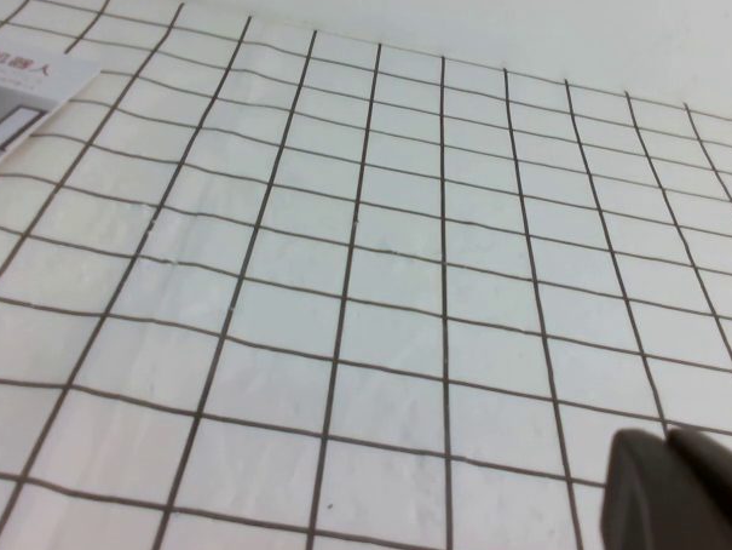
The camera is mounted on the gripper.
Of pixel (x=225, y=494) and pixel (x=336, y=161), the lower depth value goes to pixel (x=225, y=494).
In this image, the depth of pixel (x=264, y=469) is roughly 26.5 cm.
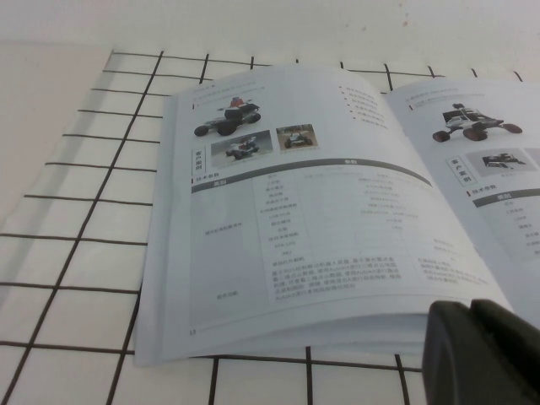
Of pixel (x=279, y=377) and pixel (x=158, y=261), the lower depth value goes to pixel (x=279, y=377).
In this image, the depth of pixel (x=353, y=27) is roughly 54.7 cm.
